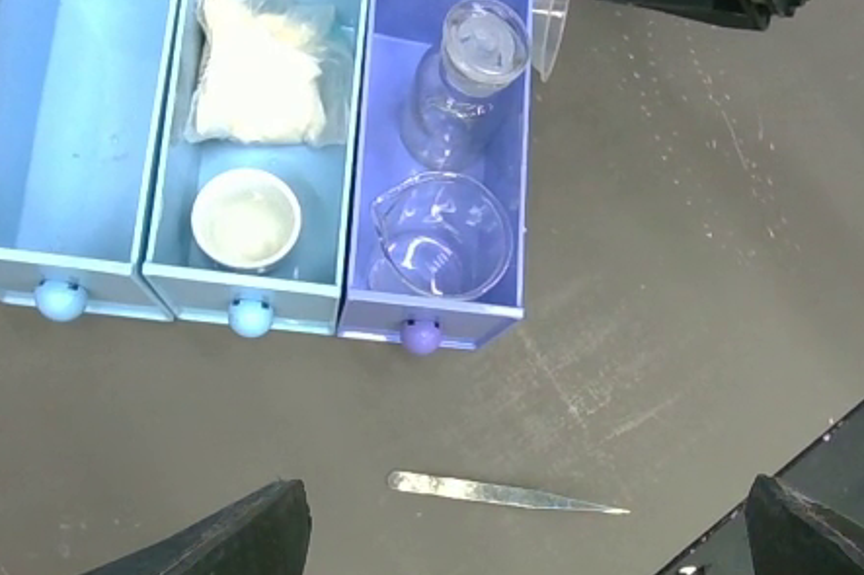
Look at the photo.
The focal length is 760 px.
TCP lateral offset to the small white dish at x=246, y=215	12.4 centimeters left
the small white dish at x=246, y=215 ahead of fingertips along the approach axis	19.8 centimeters
